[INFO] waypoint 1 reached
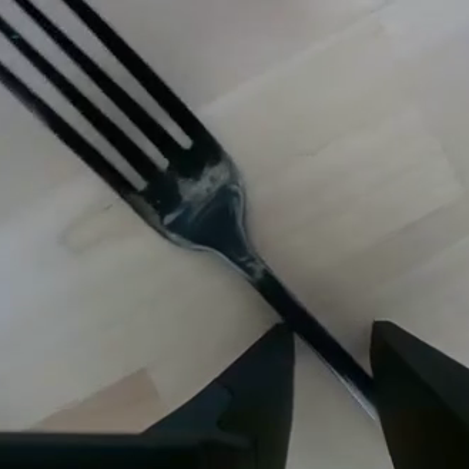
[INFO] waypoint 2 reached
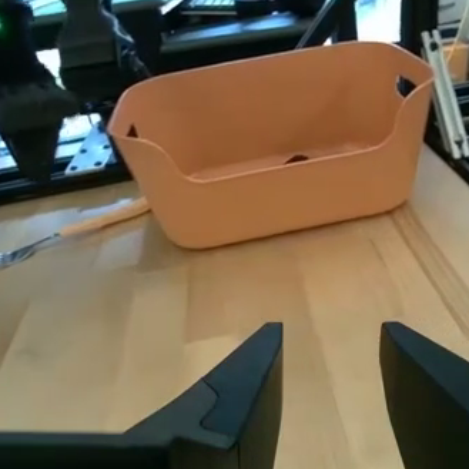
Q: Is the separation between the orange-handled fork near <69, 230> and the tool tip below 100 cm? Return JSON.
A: {"estimate": true}
